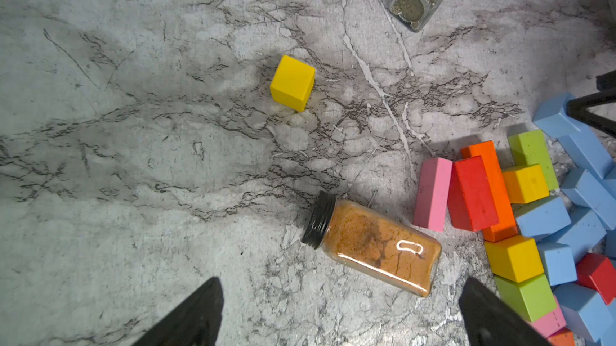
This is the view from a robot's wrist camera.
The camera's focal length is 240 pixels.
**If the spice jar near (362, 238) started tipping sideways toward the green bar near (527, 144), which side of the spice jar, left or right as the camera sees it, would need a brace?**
right

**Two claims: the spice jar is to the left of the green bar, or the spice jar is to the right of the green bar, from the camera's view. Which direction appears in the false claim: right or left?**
right

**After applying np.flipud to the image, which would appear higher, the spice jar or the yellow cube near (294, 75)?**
the spice jar

